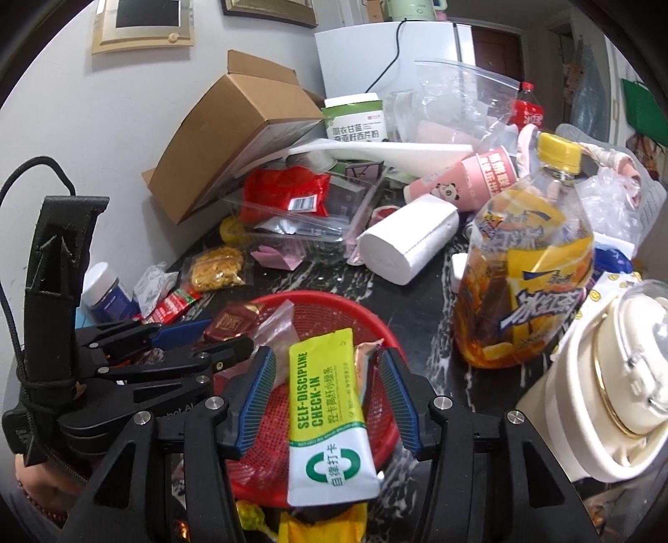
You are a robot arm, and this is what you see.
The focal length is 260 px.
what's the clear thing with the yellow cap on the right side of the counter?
It's a large plastic drink bottle with an orange and yellow label.
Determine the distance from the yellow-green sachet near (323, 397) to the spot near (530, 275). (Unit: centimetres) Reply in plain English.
approx 14.9 cm
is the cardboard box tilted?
Yes, it's tilted.
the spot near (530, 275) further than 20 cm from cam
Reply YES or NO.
NO
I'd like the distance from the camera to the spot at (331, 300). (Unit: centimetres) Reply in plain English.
It's roughly 22.3 cm from the lens.
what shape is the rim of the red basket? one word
Round
